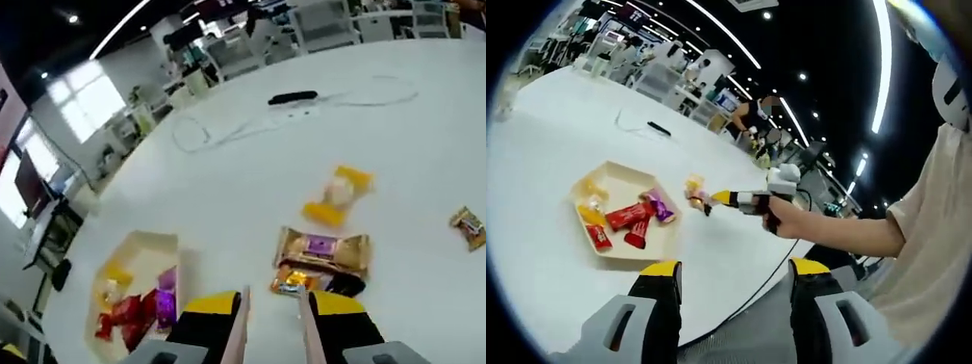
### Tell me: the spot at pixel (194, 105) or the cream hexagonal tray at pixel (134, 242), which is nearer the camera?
Looks like the cream hexagonal tray at pixel (134, 242).

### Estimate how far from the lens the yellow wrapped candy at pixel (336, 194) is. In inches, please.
Roughly 7.9 in from the viewpoint.

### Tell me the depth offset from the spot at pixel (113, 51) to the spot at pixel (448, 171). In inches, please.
Approximately -156.1 in.

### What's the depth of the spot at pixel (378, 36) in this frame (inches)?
Close to 66.8 in.

